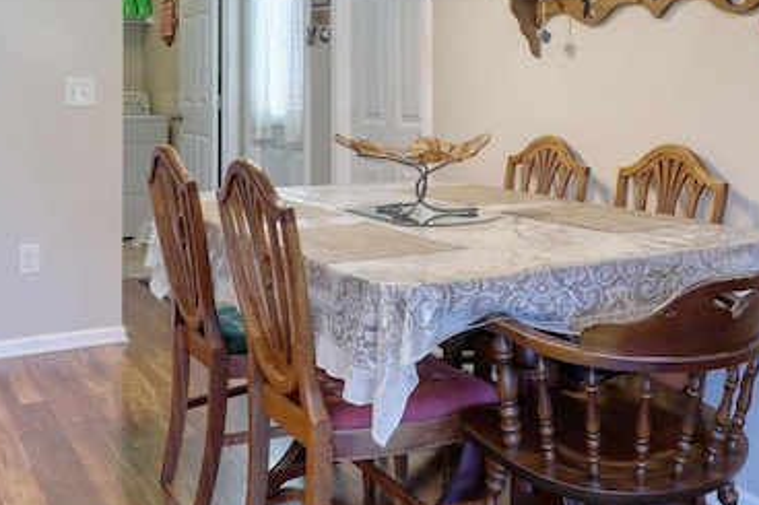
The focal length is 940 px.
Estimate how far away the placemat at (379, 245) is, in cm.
203.5
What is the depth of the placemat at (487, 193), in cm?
296.5
